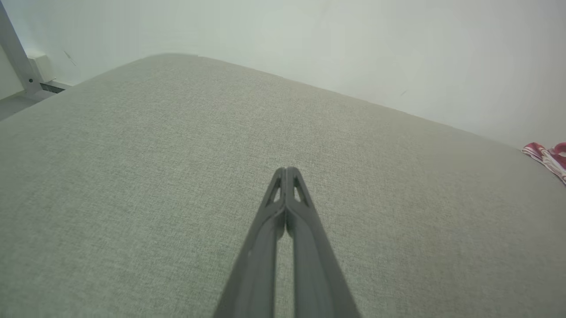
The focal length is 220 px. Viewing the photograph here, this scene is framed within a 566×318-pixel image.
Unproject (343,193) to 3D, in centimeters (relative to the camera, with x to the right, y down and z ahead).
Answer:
(6.3, 2.7, 22.0)

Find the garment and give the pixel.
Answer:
(546, 156)

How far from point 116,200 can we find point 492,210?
1.318 ft

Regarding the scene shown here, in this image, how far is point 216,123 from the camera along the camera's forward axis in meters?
0.259

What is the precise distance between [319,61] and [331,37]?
0.064 metres

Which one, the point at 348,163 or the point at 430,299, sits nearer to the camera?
the point at 430,299

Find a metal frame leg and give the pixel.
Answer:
[17, 58]

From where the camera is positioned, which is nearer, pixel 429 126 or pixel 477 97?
pixel 429 126

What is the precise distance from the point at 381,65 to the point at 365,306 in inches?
23.38

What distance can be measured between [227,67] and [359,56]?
1.182 ft

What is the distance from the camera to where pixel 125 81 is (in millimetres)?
307

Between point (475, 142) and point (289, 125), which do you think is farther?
point (475, 142)

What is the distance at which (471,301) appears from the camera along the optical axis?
0.172 metres

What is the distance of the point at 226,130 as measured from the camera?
253 millimetres

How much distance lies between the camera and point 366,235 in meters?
0.193

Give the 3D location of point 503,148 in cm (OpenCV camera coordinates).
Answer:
(47.2, -4.2, 43.3)

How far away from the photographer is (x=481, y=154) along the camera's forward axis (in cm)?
36.2

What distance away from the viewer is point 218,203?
0.613ft

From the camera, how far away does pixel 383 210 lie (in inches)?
8.48
